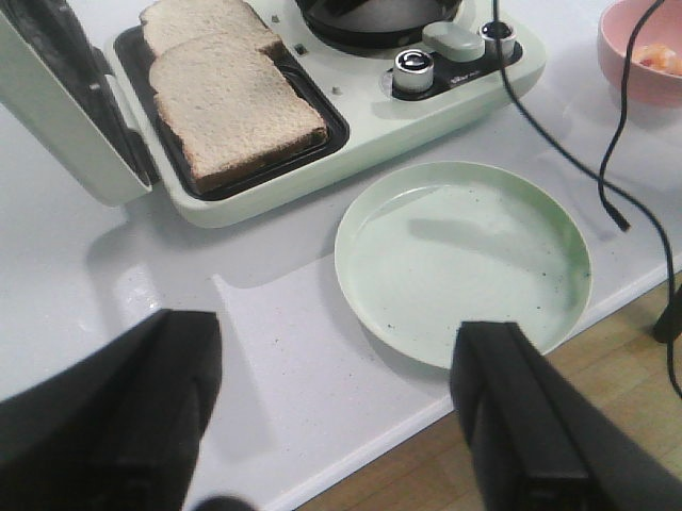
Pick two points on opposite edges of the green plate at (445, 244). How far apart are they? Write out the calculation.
True span: about 18.3 cm
Edges: (340, 282), (583, 242)
Span in pixels = sqrt((583 - 340)^2 + (282 - 242)^2) = 246 px
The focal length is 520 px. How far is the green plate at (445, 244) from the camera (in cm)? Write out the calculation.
Depth = focal length * true span / span in pixels = 520 * 18.3 / 246 = 38.7 cm
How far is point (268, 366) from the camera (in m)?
0.36
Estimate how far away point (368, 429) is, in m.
0.34
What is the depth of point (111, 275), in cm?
41.5
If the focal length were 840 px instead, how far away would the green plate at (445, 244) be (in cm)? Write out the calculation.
Depth = focal length * true span / span in pixels = 840 * 18.3 / 246 = 62.5 cm
